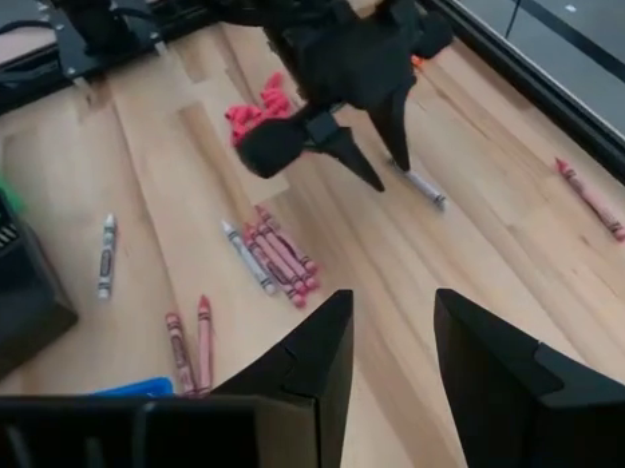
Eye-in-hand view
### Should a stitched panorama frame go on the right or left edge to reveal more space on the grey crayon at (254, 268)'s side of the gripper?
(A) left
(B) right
(A)

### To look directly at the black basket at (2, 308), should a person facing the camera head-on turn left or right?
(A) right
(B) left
(A)

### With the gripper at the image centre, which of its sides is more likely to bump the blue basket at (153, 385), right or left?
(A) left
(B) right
(A)

